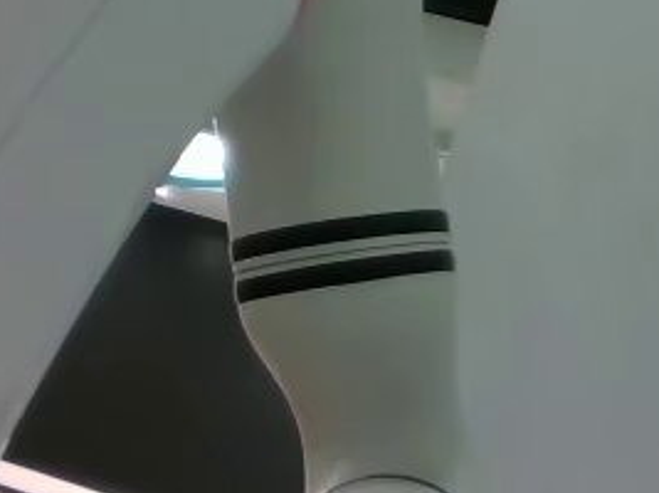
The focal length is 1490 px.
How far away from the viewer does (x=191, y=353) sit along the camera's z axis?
5909 mm

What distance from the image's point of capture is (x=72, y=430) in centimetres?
606.1

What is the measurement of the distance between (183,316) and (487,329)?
5201mm

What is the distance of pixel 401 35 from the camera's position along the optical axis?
0.45 meters

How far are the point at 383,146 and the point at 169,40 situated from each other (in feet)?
0.43

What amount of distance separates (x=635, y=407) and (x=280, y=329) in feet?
1.16

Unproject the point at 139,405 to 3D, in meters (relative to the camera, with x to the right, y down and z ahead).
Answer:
(-0.726, 0.614, 5.977)

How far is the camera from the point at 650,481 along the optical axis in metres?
0.74

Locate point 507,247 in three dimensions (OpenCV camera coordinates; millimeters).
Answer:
(94, 1, 789)

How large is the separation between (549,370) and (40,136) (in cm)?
51.8

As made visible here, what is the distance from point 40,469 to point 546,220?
5.48 meters

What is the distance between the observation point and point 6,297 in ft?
0.98

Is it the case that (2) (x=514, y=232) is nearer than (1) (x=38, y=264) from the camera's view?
No

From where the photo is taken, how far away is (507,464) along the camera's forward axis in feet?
2.53

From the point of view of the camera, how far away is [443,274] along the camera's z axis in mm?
456

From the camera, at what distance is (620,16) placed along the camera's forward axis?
788 millimetres

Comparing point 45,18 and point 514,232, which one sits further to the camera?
point 514,232

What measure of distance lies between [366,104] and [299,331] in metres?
0.07

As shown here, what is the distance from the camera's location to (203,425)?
19.217 feet

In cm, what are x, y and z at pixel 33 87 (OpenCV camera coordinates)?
(-5.3, -2.9, 27.8)
